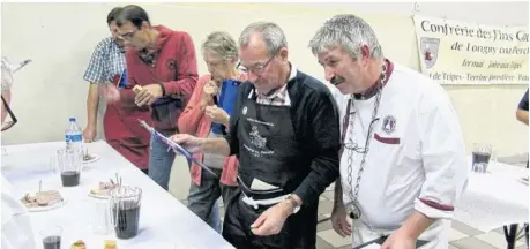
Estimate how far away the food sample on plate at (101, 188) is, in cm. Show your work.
Opposite edges: (91, 188), (115, 188)
Actual span ≈ 9.5 cm
Span in the image = 115 - 91 = 24 px
Focal length ≈ 450 px
Depth = focal length · actual span / span in the image = 450 · 9.5 / 24 = 178.1 cm
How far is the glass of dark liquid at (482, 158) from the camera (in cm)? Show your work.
Opposite edges: (482, 144), (482, 172)
Actual span ≈ 15.8 cm
Span in the image = 172 - 144 = 28 px
Depth = focal length · actual span / span in the image = 450 · 15.8 / 28 = 253.9 cm
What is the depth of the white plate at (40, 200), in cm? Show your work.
Opposite edges: (21, 203), (64, 198)
Actual span ≈ 15.8 cm
Span in the image = √((64 - 21)² + (203 - 198)²) = 43 px
Depth = focal length · actual span / span in the image = 450 · 15.8 / 43 = 165.3 cm
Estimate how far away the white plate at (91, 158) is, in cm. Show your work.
Opposite edges: (83, 159), (99, 157)
Actual span ≈ 8.8 cm
Span in the image = √((99 - 83)² + (159 - 157)²) = 16 px
Depth = focal length · actual span / span in the image = 450 · 8.8 / 16 = 247.5 cm
